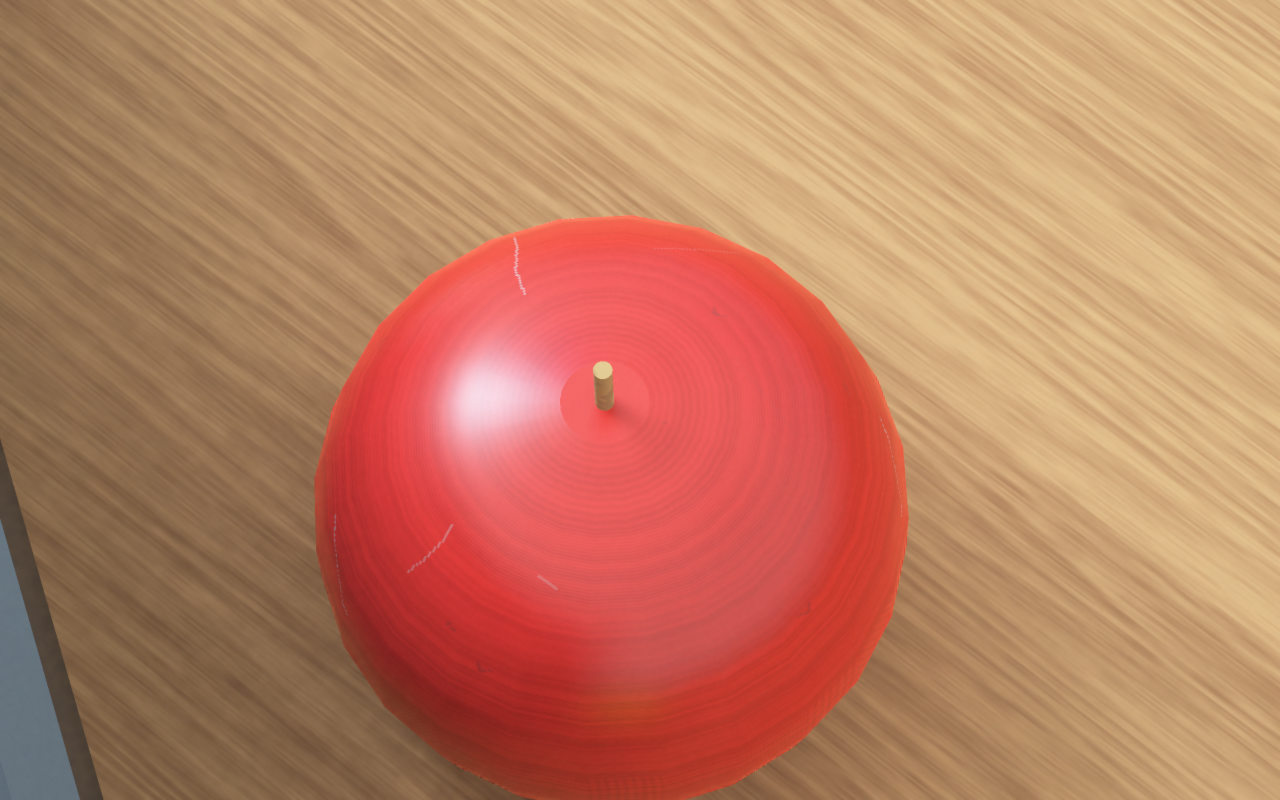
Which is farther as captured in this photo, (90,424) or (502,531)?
(90,424)

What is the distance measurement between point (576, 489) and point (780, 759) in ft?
0.261

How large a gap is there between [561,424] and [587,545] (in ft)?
0.054

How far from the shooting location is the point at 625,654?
0.648 meters

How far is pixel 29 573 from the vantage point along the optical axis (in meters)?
0.663

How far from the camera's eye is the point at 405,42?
0.756 m

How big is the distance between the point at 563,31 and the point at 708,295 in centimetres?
10.7

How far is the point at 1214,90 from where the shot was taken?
750mm

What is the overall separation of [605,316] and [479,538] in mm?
34

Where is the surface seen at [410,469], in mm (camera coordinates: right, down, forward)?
(-30, 9, 654)

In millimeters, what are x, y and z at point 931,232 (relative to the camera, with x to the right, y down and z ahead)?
(44, -25, 742)

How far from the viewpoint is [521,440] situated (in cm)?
64.8

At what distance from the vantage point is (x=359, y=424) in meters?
0.664

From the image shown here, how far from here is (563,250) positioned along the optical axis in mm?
666

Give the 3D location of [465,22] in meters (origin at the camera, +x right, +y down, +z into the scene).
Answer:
(-0.027, -0.058, 0.757)

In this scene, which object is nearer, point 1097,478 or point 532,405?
point 532,405

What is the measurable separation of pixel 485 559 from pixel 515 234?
0.179 ft

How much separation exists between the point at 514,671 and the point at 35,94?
0.498 feet

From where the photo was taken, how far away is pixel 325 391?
2.405ft

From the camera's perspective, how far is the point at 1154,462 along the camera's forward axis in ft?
2.381
